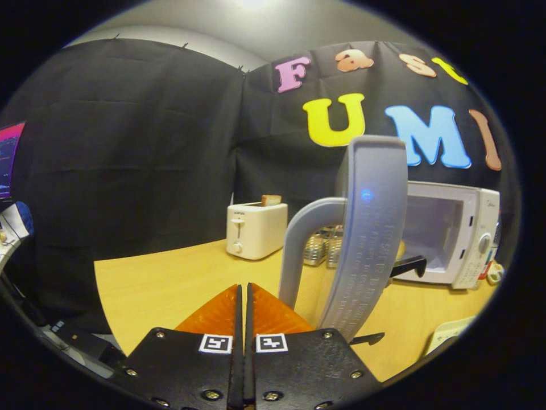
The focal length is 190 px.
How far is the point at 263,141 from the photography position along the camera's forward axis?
93.4 centimetres

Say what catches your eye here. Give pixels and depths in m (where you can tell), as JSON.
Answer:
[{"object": "white microwave", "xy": [470, 239]}, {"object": "white toaster", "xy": [256, 229], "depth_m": 0.476}, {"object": "wooden table", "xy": [163, 285], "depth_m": 0.330}]

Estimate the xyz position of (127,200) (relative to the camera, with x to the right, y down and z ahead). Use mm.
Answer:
(-586, -27, 591)

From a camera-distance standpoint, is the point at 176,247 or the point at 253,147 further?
the point at 253,147

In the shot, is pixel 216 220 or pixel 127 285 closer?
pixel 127 285

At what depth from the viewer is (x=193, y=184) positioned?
0.83 metres

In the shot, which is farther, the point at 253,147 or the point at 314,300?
the point at 253,147

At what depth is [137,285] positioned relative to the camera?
306mm

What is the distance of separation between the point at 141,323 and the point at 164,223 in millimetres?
622

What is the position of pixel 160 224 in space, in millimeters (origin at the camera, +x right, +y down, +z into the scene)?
(-495, 94, 715)

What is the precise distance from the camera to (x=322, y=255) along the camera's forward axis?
0.46 metres

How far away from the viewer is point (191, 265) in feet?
1.49

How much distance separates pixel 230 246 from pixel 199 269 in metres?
0.12

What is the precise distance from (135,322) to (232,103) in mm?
1231

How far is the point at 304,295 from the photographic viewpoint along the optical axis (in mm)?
315

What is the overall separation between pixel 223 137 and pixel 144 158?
0.46 m

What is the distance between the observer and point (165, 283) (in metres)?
0.34

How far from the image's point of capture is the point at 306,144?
2.619 feet
